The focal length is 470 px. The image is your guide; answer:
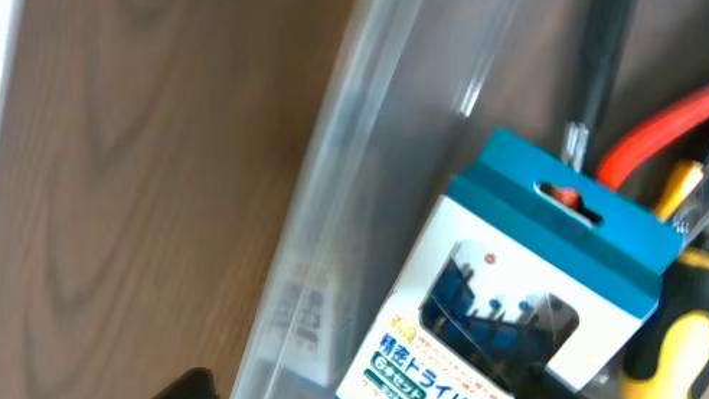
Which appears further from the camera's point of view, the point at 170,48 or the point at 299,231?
the point at 170,48

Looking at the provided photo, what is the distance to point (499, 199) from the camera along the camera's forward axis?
6.12 inches

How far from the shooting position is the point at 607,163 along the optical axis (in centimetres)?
16.9

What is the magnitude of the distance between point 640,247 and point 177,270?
248mm

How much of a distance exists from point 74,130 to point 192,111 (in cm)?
9.8

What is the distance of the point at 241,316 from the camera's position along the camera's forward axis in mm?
272

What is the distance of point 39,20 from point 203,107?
14.5cm

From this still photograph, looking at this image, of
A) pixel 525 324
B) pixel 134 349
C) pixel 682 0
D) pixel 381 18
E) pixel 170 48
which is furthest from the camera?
pixel 134 349

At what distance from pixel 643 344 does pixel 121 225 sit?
294 mm

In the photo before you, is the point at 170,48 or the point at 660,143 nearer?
the point at 660,143

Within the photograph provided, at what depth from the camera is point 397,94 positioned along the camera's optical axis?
22.5cm

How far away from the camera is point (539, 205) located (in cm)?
15.3

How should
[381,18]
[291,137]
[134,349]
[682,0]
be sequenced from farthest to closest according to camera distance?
[134,349] > [291,137] > [381,18] > [682,0]

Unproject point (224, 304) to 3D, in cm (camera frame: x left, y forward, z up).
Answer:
(7.6, 27.7, -6.2)

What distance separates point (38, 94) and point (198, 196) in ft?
0.486

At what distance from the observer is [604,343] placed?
14.2 centimetres

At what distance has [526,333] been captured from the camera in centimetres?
15.5

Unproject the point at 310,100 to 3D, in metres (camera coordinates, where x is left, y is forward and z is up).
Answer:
(0.022, 0.245, 0.051)

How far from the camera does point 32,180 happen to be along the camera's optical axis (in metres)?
0.338

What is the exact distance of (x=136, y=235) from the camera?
0.301 m

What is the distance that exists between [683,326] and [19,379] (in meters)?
0.437

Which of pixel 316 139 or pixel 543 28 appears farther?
pixel 316 139

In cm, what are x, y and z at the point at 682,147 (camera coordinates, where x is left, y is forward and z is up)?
(-12.1, 16.6, 1.9)
